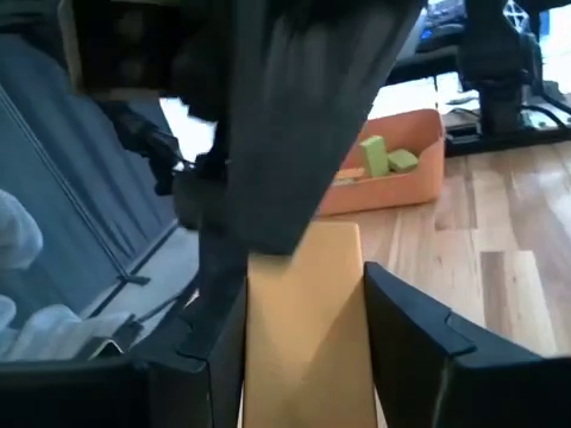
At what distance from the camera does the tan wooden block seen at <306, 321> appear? 9 cm.
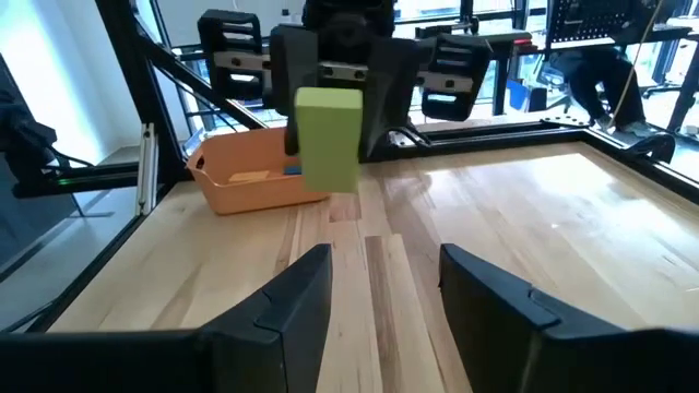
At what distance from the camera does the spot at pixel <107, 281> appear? 39 cm.
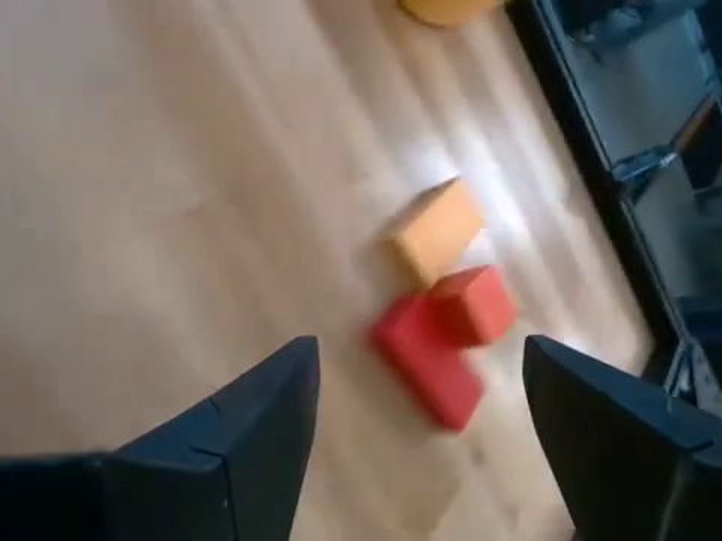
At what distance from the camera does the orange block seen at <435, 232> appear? 23 cm.
